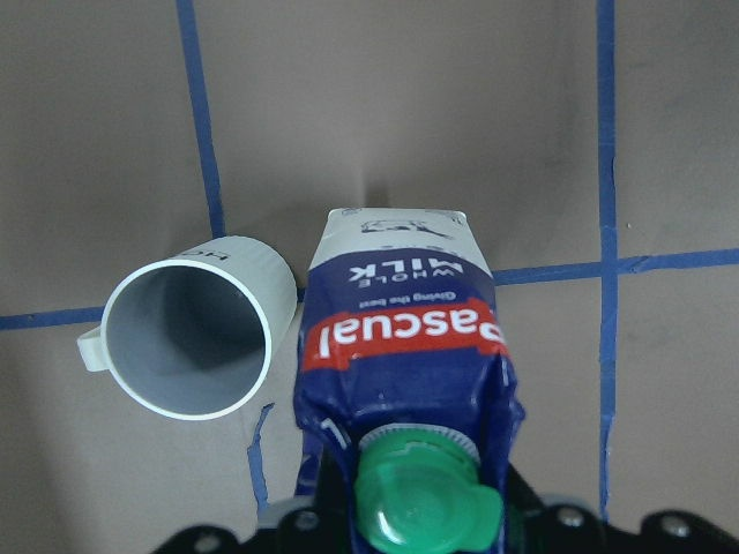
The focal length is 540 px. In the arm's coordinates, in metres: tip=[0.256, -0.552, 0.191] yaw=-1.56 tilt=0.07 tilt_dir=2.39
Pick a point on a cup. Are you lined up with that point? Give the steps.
Cup: pixel (188, 335)
Going straight down, the gripper lands at: (411, 470)
Offset right in the picture ≈ -0.137 m
Offset up in the picture ≈ -0.006 m (as if seen from straight overhead; perspective puts the point's pixel above the landing spot)
Picture right, in the arm's axes = (cos(yaw), sin(yaw)) = (cos(-1.56), sin(-1.56)) = (0.011, -1.000)
Picture up, in the arm's axes = (-sin(yaw), cos(yaw)) = (1.000, 0.011)
Move = offset right · picture right + offset up · picture up = -0.137 · (0.011, -1.000) + (-0.006) · (1.000, 0.011) = (-0.008, 0.137) m
Goal = tip + move = (0.256, -0.552) + (-0.008, 0.137) = (0.248, -0.415) m
Length of the move = √((-0.008)² + 0.137²) = 0.137 m
Lined up (within 0.02 m)? 0.137 ≥ 0.02, so no
